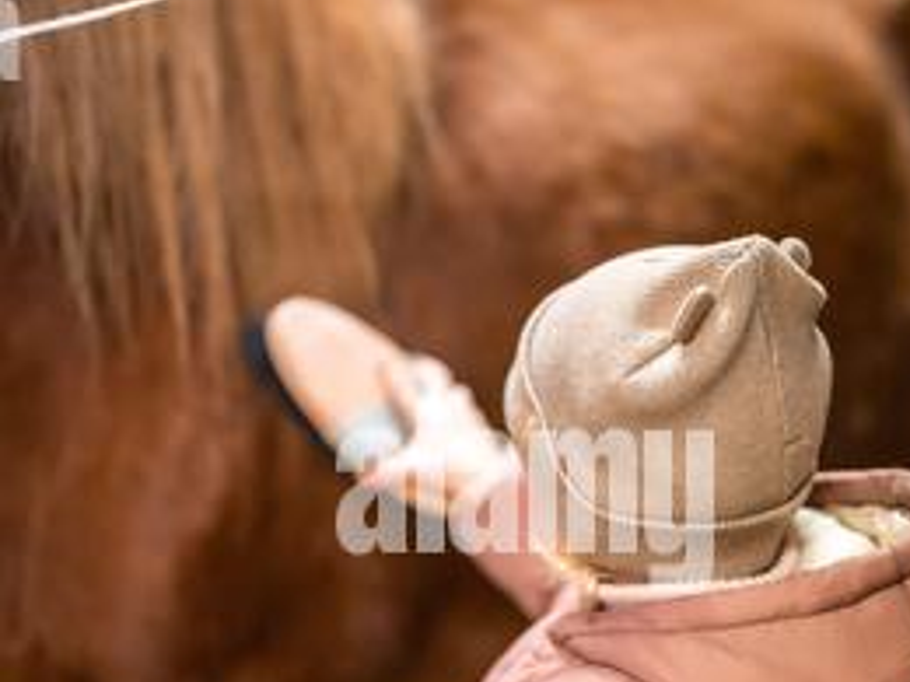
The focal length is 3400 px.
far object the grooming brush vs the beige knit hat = the grooming brush
